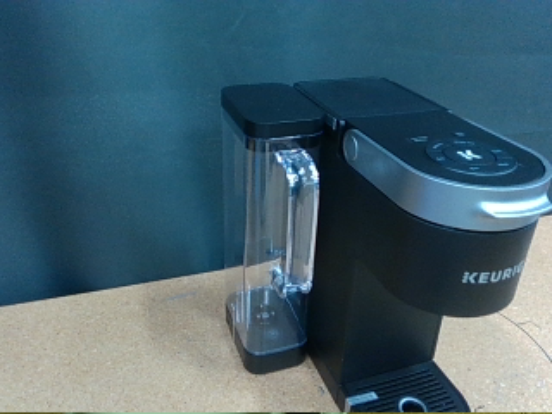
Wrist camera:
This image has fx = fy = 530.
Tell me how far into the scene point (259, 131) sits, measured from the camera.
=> 0.465 m.
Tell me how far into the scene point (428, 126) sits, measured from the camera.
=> 0.467 m.
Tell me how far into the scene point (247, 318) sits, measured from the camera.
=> 0.575 m.
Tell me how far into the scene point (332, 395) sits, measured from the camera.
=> 0.583 m.
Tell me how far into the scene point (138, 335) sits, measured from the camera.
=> 0.656 m.
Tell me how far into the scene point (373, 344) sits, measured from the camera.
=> 0.548 m.
